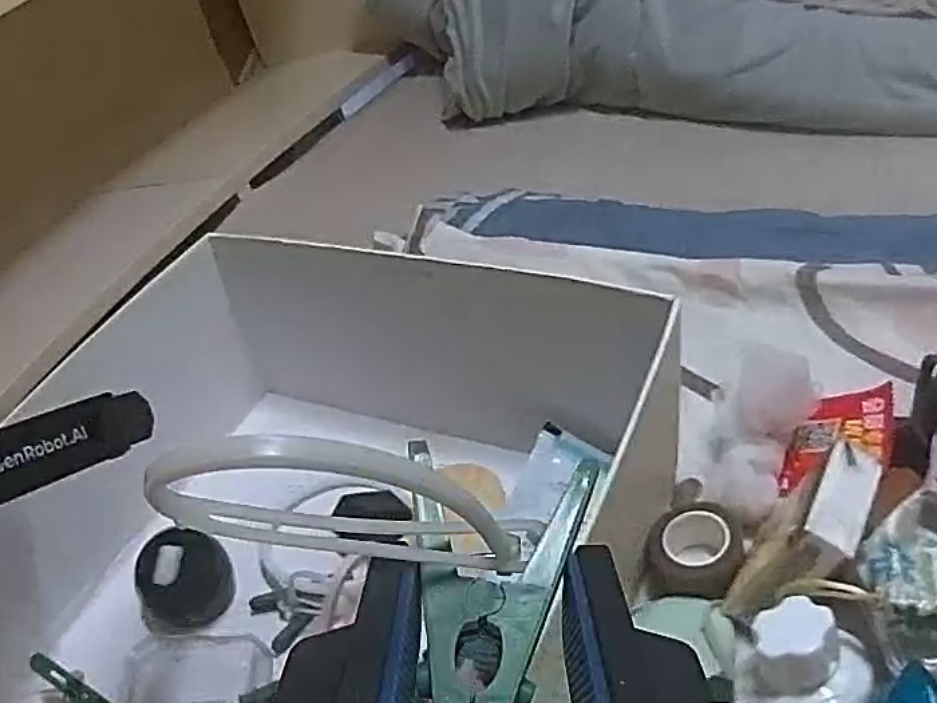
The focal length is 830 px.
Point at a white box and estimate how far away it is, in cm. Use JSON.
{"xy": [252, 335], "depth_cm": 47.1}
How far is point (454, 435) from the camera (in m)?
0.45
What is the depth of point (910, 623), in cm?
23.4
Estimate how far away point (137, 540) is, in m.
0.41
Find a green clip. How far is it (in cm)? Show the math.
Location: (474, 612)
Endpoints: (422, 580), (546, 619)
Span in the image = sqrt((546 - 422)**2 + (619 - 580)**2) = 130 px
Actual span ~ 1.9 cm
Distance = focal length * actual span / span in the image = 830 * 1.9 / 130 = 12.1 cm
